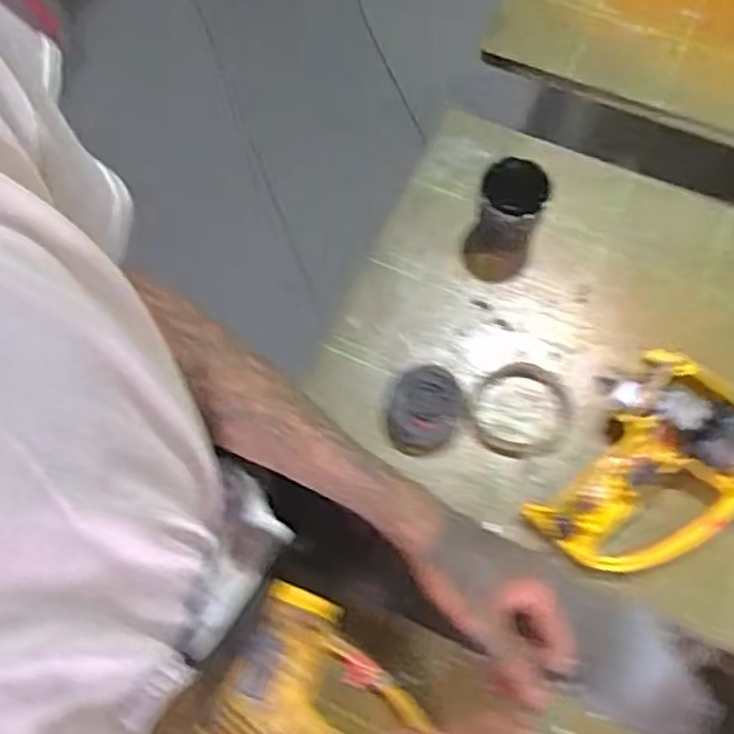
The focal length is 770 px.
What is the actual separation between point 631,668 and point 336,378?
725 mm

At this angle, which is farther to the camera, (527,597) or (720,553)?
(720,553)

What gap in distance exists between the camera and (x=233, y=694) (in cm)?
57.4

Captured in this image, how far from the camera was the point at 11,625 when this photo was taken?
289 mm

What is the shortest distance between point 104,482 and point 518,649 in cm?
29.6

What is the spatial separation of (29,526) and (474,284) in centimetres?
52.5

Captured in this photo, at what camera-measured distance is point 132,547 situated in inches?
14.43

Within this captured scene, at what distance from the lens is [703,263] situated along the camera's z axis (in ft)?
2.417

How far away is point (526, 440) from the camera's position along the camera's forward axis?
26.74 inches

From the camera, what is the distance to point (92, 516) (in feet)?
1.071

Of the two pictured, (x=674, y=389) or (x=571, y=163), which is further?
(x=571, y=163)

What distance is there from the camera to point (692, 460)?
0.640m

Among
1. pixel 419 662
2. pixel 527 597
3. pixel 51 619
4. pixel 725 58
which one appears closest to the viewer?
pixel 51 619

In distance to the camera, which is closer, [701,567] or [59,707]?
[59,707]

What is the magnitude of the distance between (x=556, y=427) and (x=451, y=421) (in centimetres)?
9.7

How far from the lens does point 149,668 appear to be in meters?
0.441

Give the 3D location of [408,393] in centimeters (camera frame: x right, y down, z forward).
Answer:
(3.6, 2.3, 66.9)

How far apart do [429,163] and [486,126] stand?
0.251 ft

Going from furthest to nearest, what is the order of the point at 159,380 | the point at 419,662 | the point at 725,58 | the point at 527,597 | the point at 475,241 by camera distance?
1. the point at 725,58
2. the point at 475,241
3. the point at 419,662
4. the point at 527,597
5. the point at 159,380

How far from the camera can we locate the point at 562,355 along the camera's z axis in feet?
2.309

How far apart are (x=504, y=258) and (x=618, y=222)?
12.8cm

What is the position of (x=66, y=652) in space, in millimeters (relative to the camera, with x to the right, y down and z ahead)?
(-131, 124, 333)

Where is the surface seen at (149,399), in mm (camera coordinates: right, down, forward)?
(-108, 16, 383)
